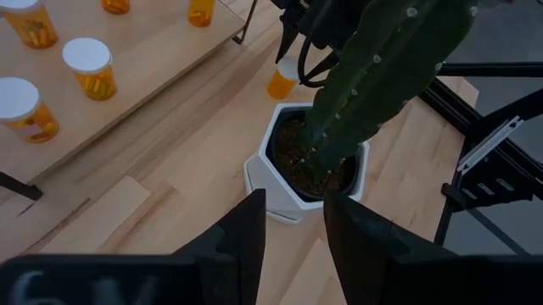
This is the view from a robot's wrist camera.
The vertical direction in the picture that takes the cactus to the white cap at (x=19, y=94) is down.
To reach the cactus, the white cap at (x=19, y=94) would have to move horizontally in the image, toward the right.
toward the cactus, the camera-relative depth direction for the white cap at (x=19, y=94): closer
